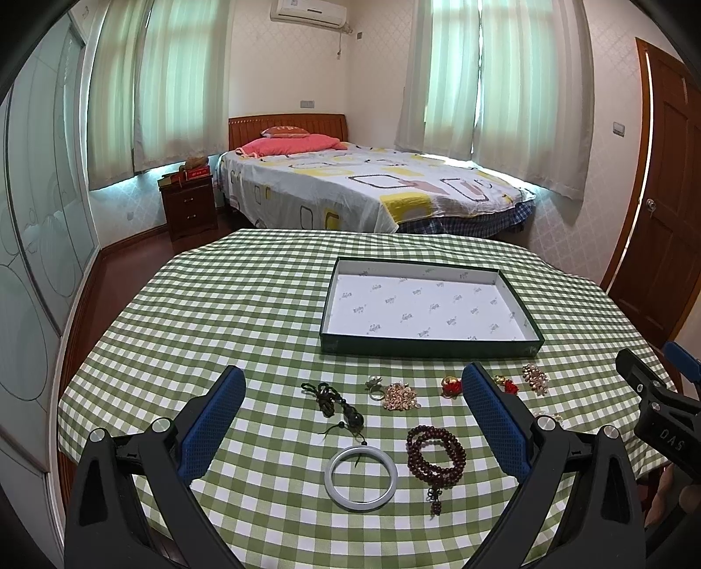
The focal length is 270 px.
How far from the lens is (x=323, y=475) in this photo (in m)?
0.215

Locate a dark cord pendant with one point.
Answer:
(353, 418)

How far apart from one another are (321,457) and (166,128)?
2584 millimetres

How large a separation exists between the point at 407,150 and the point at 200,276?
87.03 inches

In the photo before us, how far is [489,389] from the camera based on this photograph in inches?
3.48

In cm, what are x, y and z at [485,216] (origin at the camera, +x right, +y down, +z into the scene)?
(63.3, -36.9, 114.9)

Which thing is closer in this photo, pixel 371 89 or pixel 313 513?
pixel 313 513

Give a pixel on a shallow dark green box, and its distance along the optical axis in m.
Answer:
(432, 346), 0.333 m

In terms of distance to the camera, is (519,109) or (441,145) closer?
(519,109)

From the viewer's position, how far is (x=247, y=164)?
1.548 metres

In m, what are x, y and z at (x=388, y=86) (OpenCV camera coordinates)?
(0.335, -2.025, 2.048)

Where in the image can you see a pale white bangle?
(360, 477)

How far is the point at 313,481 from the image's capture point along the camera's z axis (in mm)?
209

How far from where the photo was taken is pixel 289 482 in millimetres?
205

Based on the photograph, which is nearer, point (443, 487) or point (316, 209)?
point (443, 487)

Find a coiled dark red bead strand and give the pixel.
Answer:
(435, 453)

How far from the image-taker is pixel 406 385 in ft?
1.016

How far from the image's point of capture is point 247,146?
1.969 meters

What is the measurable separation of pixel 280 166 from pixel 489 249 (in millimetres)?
1155

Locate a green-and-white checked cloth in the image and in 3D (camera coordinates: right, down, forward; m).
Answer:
(246,307), at (-0.180, 0.024, 0.422)

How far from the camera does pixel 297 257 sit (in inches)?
22.49

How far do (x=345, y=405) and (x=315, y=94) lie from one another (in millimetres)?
3104
